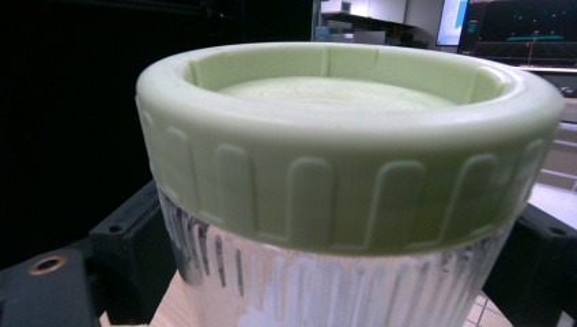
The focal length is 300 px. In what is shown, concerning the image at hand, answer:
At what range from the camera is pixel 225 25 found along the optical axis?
134.7cm

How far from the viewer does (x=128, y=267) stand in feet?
0.218

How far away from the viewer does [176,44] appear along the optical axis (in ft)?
4.023

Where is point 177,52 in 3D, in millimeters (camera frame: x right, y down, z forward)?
(-464, -466, 1239)

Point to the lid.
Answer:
(340,136)

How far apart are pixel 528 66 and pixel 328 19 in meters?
3.717

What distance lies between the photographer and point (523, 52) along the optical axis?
138.3 centimetres

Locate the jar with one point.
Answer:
(327,286)

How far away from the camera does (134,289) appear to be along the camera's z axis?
0.225 ft

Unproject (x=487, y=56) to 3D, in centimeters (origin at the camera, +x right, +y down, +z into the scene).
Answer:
(99.0, -52.8, 145.3)

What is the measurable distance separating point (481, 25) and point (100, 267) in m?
1.817

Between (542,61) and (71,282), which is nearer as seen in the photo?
(71,282)

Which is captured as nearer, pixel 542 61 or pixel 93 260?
pixel 93 260

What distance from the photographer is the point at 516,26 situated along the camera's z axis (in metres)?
1.368

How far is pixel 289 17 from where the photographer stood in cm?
130.0

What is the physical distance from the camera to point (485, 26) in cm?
142.2

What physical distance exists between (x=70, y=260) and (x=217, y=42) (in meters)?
1.456

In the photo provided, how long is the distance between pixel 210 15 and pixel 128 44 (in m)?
0.392
